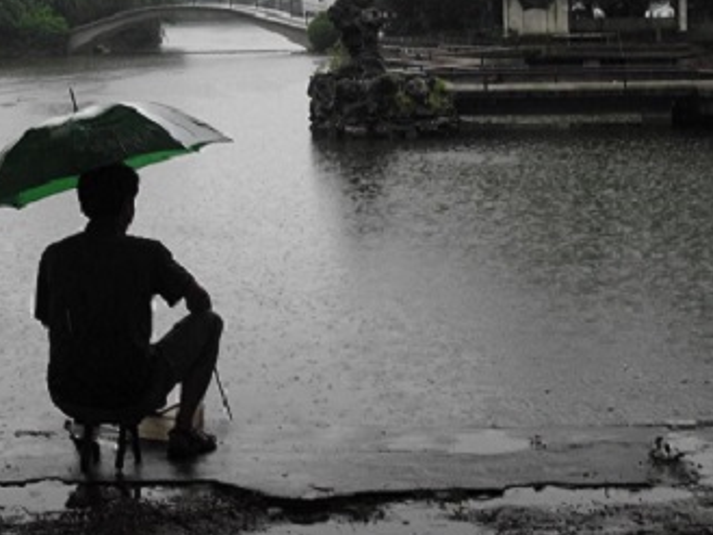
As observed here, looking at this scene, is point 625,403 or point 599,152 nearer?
point 625,403

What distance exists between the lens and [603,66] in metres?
28.7

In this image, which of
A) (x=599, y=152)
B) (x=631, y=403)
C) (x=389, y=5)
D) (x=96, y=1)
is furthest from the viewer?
(x=96, y=1)

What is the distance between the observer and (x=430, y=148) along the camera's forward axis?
22.1 m

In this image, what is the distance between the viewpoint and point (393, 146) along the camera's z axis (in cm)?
2261

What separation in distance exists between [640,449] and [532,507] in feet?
3.00

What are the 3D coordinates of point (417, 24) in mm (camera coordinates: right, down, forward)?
(2113, -8473, 45670)

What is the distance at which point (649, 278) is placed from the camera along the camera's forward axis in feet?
36.6

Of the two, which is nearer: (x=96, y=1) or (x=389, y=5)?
(x=389, y=5)

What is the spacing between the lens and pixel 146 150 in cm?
461

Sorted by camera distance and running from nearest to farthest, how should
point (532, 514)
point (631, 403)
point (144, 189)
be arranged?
1. point (532, 514)
2. point (631, 403)
3. point (144, 189)

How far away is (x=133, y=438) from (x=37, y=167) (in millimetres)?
1089

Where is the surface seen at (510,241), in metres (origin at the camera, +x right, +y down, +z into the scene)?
(1.54, -0.26, 13.24)

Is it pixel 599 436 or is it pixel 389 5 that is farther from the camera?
pixel 389 5

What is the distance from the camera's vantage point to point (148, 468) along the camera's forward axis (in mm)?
4876

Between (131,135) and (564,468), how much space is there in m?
2.00

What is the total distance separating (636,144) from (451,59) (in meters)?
11.1

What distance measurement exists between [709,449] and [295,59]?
5124cm

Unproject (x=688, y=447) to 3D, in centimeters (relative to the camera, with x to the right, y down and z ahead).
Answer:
(128, 70, 517)

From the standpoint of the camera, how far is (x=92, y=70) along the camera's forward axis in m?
48.7

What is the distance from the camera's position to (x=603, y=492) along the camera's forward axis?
4.64 meters

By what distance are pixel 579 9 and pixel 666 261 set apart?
32.0 m

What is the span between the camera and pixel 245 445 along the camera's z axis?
5367 millimetres
